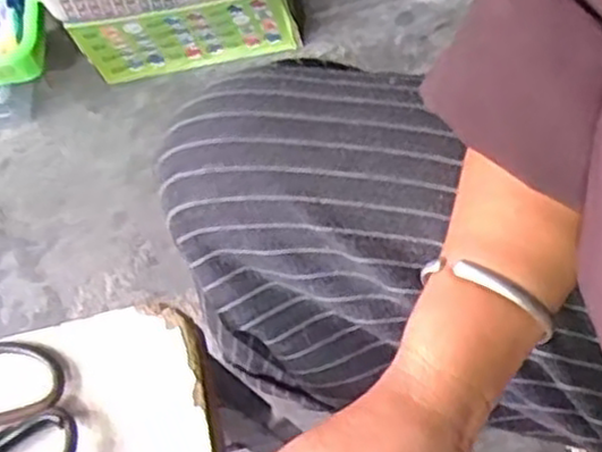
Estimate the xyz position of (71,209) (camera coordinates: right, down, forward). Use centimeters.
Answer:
(-25.7, -1.6, 99.7)

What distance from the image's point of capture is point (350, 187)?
0.393 meters

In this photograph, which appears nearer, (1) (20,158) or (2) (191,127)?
(2) (191,127)

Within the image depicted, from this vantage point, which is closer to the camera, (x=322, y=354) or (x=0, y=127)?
(x=322, y=354)

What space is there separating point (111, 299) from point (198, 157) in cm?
55.6

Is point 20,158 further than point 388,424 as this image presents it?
Yes

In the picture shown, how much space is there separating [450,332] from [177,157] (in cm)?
18.1

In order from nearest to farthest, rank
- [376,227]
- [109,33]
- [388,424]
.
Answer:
[388,424], [376,227], [109,33]

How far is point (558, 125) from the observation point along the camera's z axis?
1.005ft

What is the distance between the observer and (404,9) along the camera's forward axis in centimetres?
100.8

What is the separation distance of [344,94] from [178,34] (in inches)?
23.88

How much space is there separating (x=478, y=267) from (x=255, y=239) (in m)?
0.130

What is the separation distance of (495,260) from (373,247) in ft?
0.280

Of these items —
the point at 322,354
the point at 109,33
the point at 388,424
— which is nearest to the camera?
the point at 388,424

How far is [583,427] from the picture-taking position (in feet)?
1.285

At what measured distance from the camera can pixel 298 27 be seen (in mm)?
1002

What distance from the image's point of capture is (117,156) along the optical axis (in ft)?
3.384

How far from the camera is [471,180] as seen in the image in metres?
0.349

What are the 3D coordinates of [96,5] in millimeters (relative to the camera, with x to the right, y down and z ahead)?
(-205, -227, 912)

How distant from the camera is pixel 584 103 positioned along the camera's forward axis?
0.302 metres

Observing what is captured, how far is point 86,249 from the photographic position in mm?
953

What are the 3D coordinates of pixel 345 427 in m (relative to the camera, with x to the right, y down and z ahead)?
(0.017, 0.075, 0.297)

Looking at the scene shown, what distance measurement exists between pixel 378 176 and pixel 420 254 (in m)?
0.043
